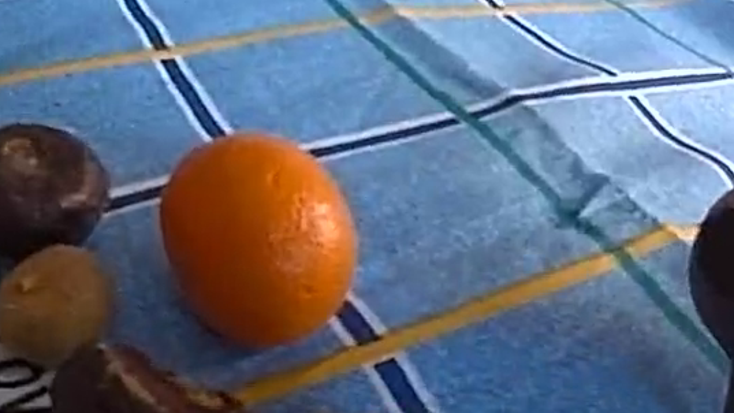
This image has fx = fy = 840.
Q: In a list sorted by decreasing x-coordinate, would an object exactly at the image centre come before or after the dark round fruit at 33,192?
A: before
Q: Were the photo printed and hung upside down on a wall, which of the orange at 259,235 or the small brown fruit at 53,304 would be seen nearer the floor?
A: the orange
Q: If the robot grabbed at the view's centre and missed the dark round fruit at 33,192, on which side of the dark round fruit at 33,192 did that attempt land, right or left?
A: right
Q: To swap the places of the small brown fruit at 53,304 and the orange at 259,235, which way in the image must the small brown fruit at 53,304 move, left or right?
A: right
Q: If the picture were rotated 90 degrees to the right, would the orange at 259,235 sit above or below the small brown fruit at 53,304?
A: below
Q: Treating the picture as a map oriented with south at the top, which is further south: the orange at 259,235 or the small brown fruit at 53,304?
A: the orange
